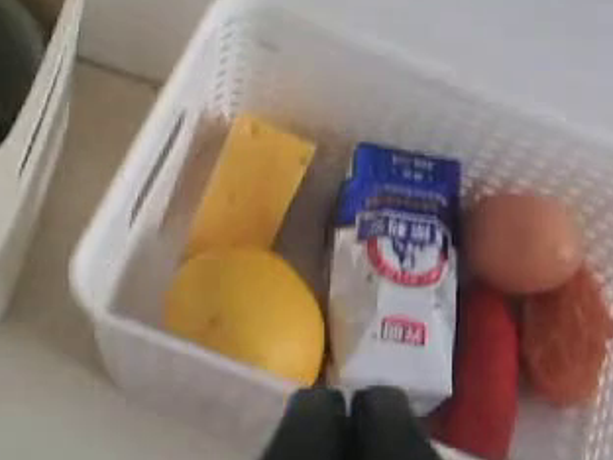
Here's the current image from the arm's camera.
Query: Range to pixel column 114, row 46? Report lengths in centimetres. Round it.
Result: The camera is 42 centimetres from pixel column 114, row 46.
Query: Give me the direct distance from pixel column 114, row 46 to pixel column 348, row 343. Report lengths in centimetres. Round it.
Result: Roughly 17 centimetres.
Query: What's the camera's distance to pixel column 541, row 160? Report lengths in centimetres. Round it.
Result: 38 centimetres.
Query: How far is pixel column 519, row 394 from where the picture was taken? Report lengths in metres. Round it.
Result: Depth: 0.40 metres.
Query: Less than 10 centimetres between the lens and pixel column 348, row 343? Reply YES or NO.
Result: NO
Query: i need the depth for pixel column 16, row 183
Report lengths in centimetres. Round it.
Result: Pixel column 16, row 183 sits about 29 centimetres away.
